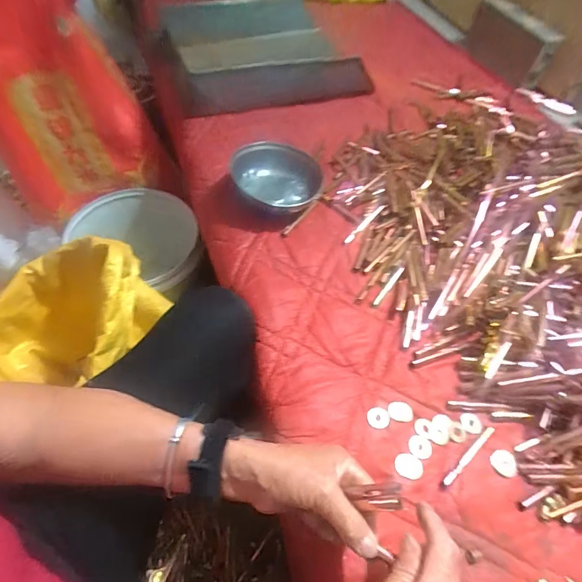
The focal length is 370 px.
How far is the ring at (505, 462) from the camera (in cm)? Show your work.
Edges: (503, 449), (503, 477)
Real size ≈ 3.0 cm
Size in the image = 477 − 449 = 28 px
Depth = focal length × real size / size in the image = 370 × 3.0 / 28 = 39.6 cm
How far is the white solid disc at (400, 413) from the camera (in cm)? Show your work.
Edges: (387, 412), (413, 412)
Real size ≈ 2.9 cm
Size in the image = 413 − 387 = 26 px
Depth = focal length × real size / size in the image = 370 × 2.9 / 26 = 41.3 cm
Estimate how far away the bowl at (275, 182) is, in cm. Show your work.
Edges: (229, 176), (322, 176)
Real size ≈ 14.8 cm
Size in the image = 322 − 229 = 93 px
Depth = focal length × real size / size in the image = 370 × 14.8 / 93 = 58.9 cm
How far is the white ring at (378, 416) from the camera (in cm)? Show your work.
Edges: (366, 418), (390, 418)
Real size ≈ 2.7 cm
Size in the image = 390 − 366 = 24 px
Depth = focal length × real size / size in the image = 370 × 2.7 / 24 = 41.6 cm
